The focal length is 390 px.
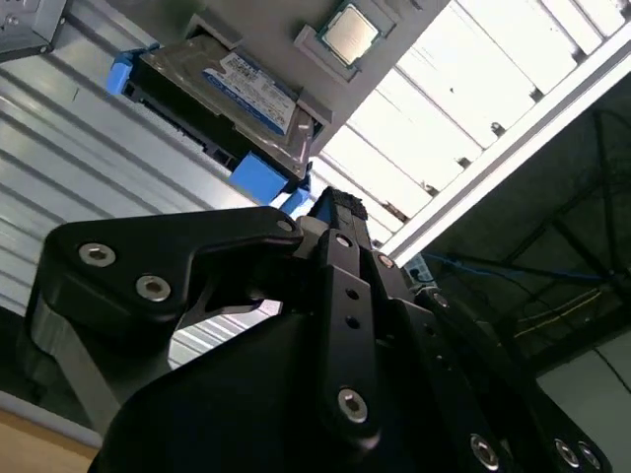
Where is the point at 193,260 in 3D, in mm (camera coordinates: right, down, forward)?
(-26, 6, 86)

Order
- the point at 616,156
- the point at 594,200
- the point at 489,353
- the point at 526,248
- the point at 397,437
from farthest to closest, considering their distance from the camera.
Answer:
the point at 526,248
the point at 594,200
the point at 616,156
the point at 489,353
the point at 397,437

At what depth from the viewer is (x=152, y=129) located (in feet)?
1.201

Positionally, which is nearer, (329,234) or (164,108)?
(329,234)

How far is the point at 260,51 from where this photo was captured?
31.6 centimetres

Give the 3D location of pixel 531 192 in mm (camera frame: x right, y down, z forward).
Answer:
(706, -136, 1257)

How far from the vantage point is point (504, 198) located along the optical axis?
50.20 inches

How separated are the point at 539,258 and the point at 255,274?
4.997 feet

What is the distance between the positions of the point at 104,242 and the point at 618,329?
72.30 inches

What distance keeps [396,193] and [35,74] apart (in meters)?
0.349

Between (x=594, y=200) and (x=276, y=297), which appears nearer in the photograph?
(x=276, y=297)

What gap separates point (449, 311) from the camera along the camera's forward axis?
113 millimetres

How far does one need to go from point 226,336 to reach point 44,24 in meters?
0.377

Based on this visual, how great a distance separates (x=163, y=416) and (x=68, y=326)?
0.094 ft

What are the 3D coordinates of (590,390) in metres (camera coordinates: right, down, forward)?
(1.052, 0.594, 1.471)

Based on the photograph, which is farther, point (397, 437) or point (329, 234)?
point (329, 234)

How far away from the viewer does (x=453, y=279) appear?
56.96 inches

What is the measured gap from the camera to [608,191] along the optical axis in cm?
123.2

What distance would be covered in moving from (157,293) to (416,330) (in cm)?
5.7

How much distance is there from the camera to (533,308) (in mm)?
1491

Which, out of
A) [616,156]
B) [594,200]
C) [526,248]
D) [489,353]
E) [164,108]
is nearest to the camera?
[489,353]

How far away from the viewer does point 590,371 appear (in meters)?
1.496

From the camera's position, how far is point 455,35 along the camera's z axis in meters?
0.313
